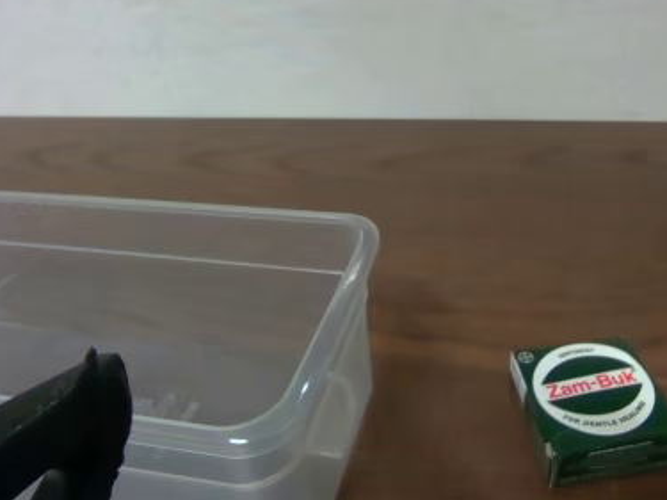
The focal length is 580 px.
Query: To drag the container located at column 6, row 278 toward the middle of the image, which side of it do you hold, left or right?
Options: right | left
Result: right
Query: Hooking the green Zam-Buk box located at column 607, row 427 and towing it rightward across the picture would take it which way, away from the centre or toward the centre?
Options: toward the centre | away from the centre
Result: away from the centre
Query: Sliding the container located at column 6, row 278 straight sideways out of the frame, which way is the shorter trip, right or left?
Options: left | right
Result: left
